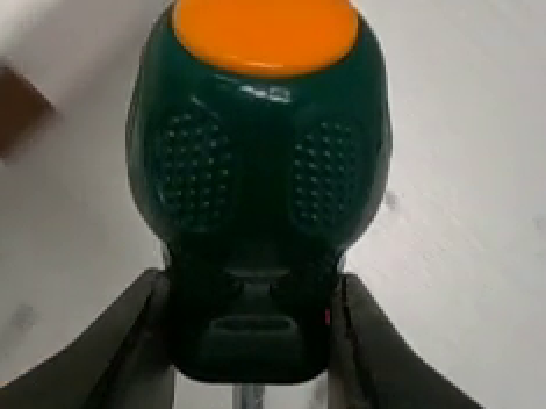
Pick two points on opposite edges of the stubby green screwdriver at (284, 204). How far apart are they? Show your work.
True size ≈ 3.2 cm
Edge pixels: (138, 204), (379, 204)
Size in the image = 379 − 138 = 241 px
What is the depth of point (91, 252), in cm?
42.7
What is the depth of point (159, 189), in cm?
11.5
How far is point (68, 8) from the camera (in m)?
0.227
